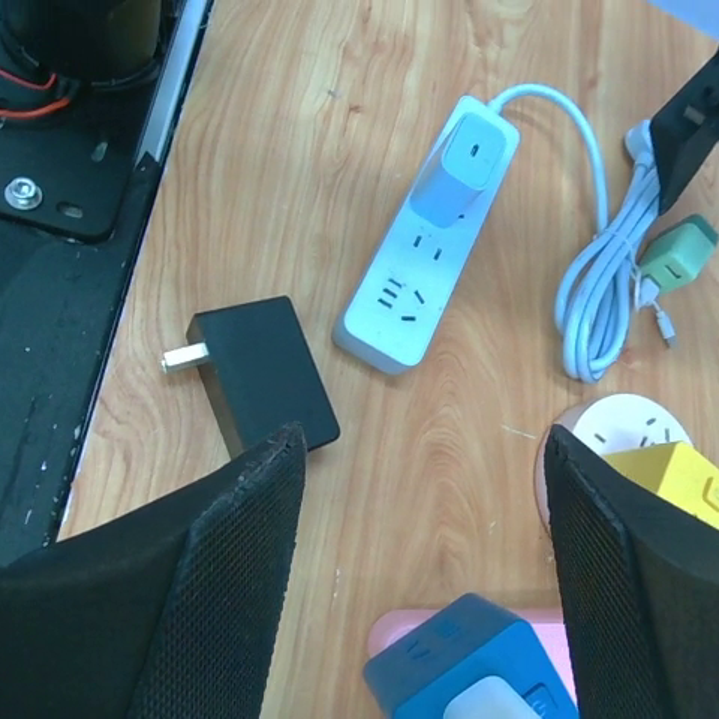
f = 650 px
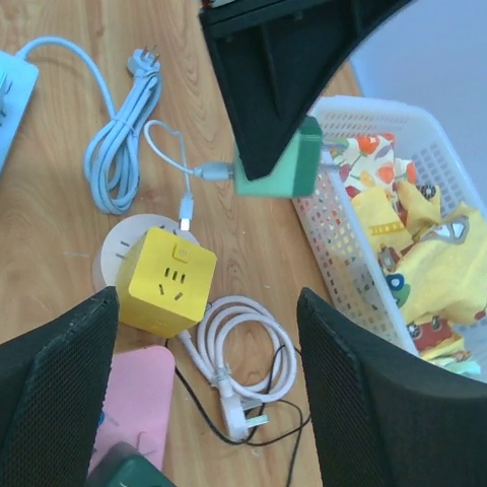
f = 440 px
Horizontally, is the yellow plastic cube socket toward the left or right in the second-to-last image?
right

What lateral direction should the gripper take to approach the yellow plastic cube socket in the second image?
left

